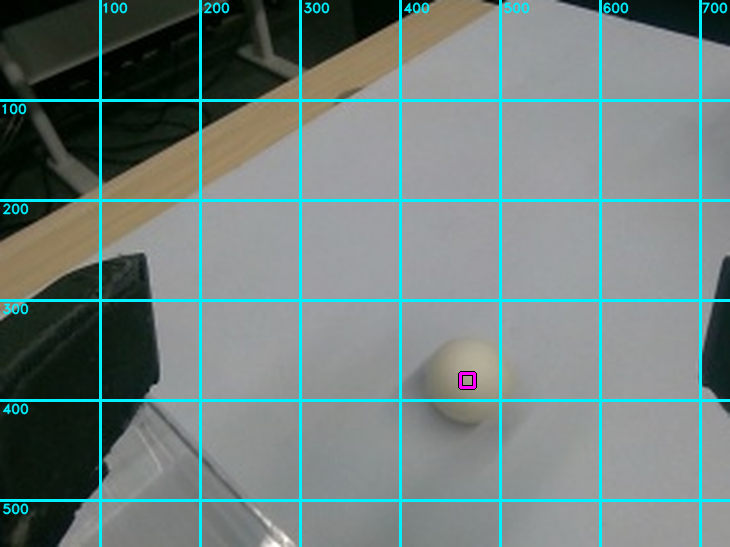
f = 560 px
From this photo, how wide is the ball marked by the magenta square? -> Just about 4.1 cm.
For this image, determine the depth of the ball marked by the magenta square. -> Estimated at 25.0 cm.
